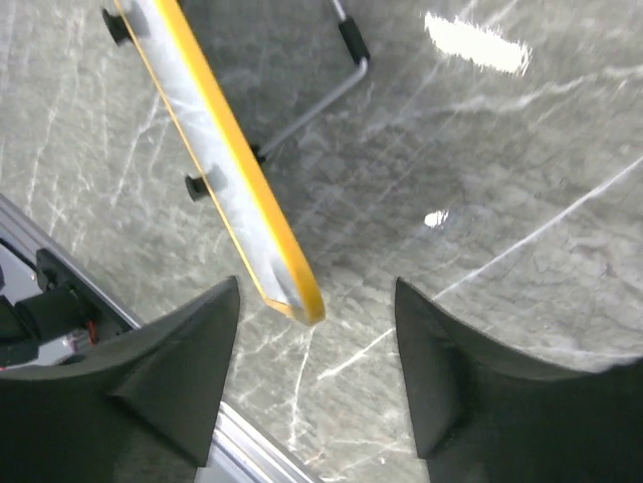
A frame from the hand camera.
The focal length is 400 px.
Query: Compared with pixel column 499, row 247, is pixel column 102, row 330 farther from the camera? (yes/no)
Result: yes
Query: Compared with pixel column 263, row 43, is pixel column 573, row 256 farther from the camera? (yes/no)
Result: no
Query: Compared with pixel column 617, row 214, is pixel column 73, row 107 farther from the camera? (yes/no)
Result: yes
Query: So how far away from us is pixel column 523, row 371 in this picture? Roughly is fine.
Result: 66mm
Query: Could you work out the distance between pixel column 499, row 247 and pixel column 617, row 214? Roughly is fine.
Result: 59mm
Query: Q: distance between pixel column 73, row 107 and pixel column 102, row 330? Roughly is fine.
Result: 272mm
